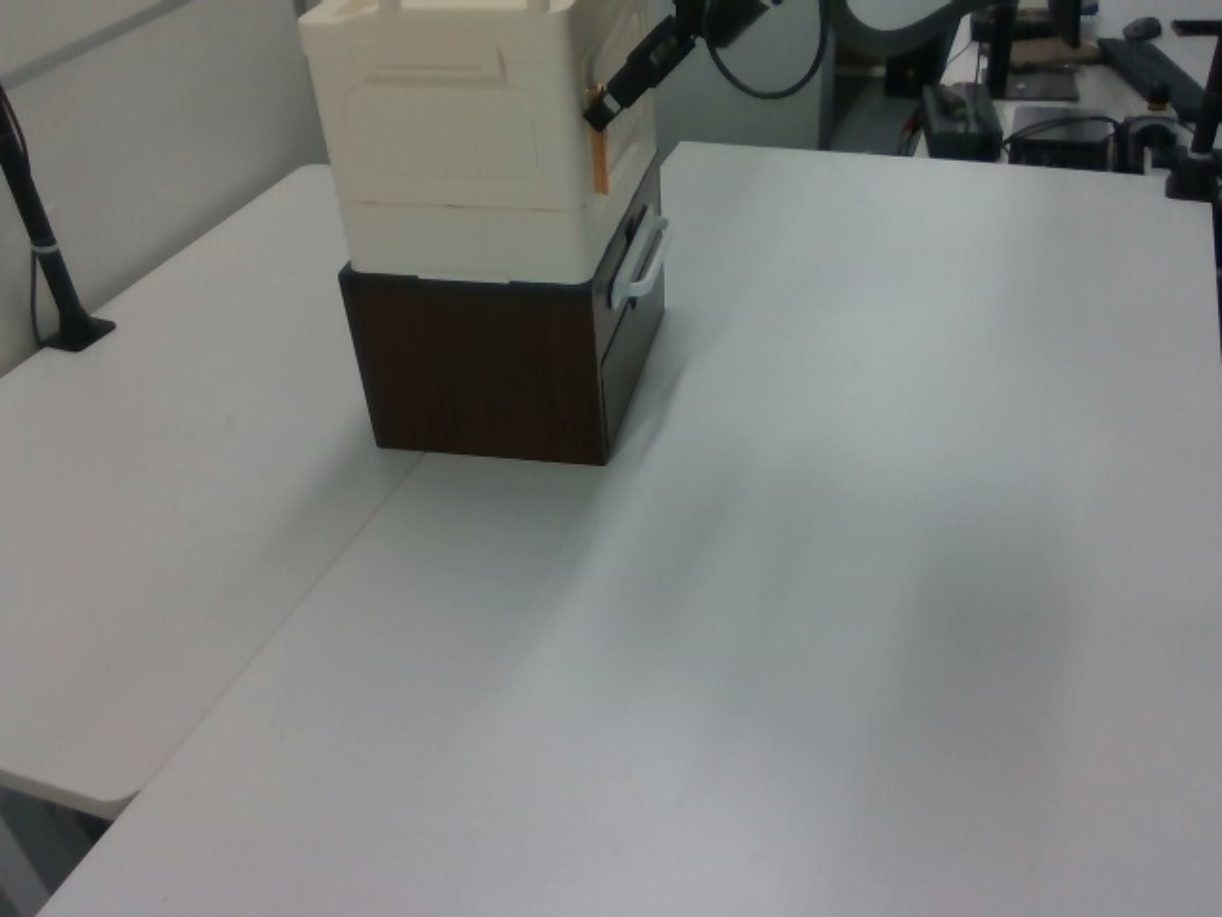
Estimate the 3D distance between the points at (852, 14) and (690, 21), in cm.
17.1
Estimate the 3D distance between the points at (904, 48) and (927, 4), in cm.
3.7
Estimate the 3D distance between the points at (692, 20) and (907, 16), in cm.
20.3
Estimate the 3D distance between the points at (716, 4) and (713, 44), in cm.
3.6
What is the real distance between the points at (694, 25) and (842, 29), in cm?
15.4
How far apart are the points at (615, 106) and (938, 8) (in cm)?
30.3
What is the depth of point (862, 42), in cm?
83.7
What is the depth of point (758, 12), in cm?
95.3
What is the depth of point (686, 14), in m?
0.944
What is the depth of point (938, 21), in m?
0.810
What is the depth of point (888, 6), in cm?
80.3
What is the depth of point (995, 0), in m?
0.796
